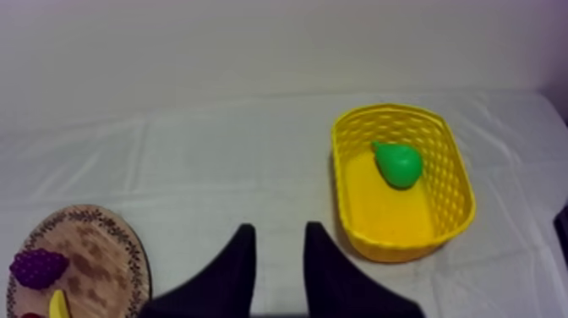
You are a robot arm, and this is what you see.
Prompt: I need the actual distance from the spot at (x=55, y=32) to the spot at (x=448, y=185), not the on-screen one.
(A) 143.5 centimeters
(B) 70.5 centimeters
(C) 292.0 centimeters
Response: B

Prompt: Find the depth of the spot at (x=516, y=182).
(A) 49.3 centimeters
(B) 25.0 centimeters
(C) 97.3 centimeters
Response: A

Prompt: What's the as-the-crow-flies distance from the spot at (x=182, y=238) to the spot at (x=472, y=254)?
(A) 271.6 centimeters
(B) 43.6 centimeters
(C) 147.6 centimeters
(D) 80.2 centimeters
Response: B

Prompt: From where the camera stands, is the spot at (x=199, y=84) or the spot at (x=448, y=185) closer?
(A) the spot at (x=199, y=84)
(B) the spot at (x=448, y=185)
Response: B

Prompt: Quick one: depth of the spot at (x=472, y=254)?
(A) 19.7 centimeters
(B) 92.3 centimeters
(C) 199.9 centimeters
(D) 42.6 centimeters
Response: D

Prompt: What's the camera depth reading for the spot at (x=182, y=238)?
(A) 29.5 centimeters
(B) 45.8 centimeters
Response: B

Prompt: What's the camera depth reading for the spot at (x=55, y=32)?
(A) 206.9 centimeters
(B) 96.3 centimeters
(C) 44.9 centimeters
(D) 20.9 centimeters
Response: C

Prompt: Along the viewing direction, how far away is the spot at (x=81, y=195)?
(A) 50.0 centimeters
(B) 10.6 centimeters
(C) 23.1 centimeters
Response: A

